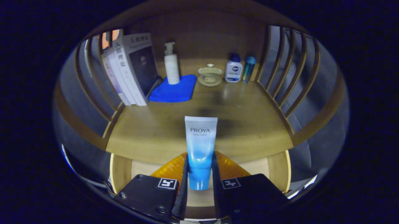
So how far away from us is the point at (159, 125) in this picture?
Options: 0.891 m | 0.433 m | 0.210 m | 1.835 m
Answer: 0.210 m
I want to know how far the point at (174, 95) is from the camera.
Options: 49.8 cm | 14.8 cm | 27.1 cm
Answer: 27.1 cm
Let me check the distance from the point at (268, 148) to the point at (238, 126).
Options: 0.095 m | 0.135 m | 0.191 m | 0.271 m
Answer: 0.095 m
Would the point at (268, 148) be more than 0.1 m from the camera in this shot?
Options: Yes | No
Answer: Yes
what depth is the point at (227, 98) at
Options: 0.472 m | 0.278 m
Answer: 0.278 m
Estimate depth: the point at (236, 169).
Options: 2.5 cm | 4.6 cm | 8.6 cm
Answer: 8.6 cm
